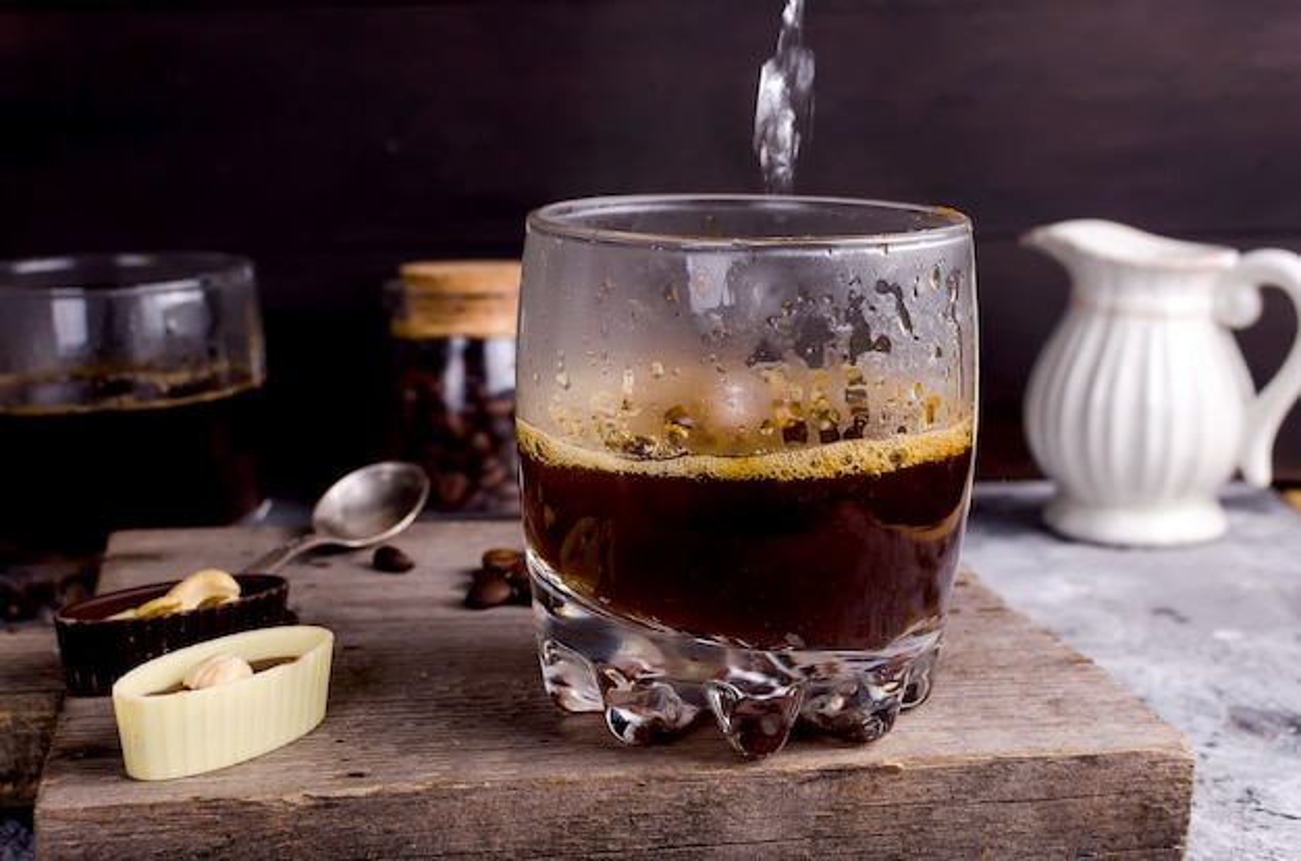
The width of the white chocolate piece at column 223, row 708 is 21 millimetres.
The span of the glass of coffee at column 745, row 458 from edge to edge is 75 millimetres.
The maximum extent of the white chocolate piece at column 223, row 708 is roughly 37 millimetres.
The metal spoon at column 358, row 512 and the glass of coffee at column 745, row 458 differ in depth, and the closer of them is the glass of coffee.
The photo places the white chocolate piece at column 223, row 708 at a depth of 361 millimetres.
